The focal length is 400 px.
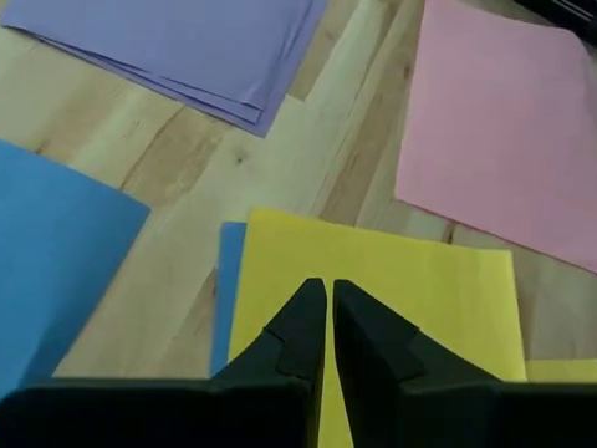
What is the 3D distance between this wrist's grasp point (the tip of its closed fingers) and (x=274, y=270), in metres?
0.200

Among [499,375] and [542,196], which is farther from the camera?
[542,196]

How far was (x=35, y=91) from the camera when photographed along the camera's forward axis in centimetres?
31.2

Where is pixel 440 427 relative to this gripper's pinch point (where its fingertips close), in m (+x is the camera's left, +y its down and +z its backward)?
(-0.010, 0.004, 0.062)

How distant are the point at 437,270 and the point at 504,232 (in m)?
0.089

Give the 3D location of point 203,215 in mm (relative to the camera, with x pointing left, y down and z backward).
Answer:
(74, -6, -310)

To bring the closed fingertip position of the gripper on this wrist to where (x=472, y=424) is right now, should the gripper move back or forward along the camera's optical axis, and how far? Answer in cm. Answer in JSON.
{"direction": "back", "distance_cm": 6.8}

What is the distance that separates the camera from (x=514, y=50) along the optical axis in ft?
1.615

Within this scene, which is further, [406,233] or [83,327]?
[406,233]

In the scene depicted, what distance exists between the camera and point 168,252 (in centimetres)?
29.3

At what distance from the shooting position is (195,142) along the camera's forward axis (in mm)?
332

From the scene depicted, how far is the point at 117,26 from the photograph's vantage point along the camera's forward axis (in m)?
0.355

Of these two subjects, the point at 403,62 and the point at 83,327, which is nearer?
the point at 83,327

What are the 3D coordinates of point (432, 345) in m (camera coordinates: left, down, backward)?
(-0.023, 0.021, -0.069)

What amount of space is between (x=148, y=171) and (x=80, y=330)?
0.414 ft

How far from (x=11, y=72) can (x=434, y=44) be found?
417 mm

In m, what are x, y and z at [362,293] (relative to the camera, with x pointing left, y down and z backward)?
(-0.015, 0.016, -0.096)

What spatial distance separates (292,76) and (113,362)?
28.9 cm

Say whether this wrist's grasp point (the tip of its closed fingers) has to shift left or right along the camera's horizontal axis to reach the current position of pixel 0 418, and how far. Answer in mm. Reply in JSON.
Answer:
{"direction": "left", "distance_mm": 33}

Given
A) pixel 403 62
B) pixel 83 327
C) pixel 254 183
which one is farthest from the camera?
pixel 403 62

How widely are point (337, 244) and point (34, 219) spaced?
0.738 feet

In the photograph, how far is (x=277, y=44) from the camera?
397mm

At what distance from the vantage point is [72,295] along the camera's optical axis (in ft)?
0.866

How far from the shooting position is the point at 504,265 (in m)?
0.367

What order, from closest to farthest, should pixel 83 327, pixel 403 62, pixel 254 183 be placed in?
pixel 83 327 → pixel 254 183 → pixel 403 62

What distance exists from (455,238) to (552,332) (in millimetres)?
116

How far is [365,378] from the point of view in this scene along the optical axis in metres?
0.074
